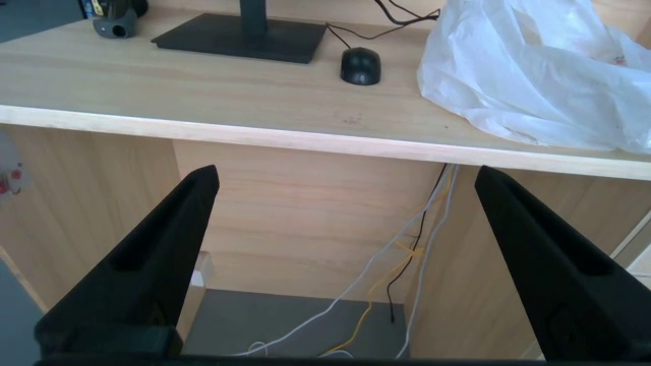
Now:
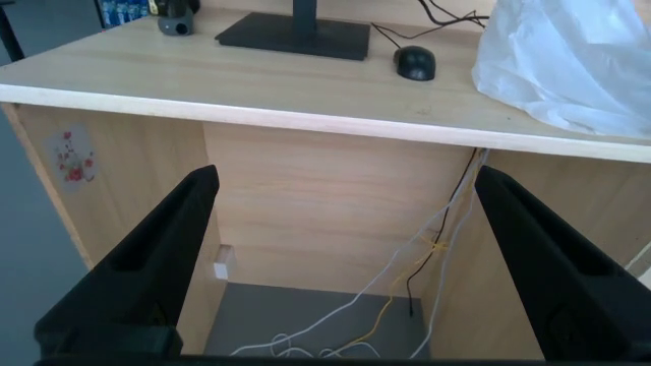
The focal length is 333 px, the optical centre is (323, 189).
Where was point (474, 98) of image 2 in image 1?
[415, 103]
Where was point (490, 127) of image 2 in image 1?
[423, 137]
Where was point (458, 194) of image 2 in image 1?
[432, 200]
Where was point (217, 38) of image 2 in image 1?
[154, 40]
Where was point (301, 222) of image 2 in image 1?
[276, 227]
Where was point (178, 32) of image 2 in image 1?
[116, 34]
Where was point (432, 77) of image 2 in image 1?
[377, 81]
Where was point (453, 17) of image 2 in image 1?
[414, 16]
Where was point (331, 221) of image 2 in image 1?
[306, 226]
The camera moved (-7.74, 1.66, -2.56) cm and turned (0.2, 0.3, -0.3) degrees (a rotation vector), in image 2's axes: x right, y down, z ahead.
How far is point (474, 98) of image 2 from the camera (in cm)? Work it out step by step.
Same point in image 1: (415, 103)
Lens distortion: small
Without the rotation = (415, 103) rotated by (-0.2, -0.3, 0.3) degrees = (413, 105)
Parallax in x = 413 - 474 = -61 px
Pixels from centre = 413 - 323 = 90 px
Depth = (focal length * move right - pixels from centre * move ahead) / parallax = (333 * (-7.74) - 90 * (-2.56)) / (-61) = (-2577.42 - (-230.4)) / (-61) = -2347.02 / (-61) = 38.5 cm
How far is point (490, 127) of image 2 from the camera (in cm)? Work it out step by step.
Same point in image 1: (423, 137)
Lens distortion: small
Without the rotation = (423, 137) rotated by (-0.2, -0.3, 0.3) degrees = (421, 139)
Parallax in x = 421 - 490 = -69 px
Pixels from centre = 421 - 323 = 98 px
Depth = (focal length * move right - pixels from centre * move ahead) / parallax = (333 * (-7.74) - 98 * (-2.56)) / (-69) = (-2577.42 - (-250.88)) / (-69) = -2326.54 / (-69) = 33.7 cm
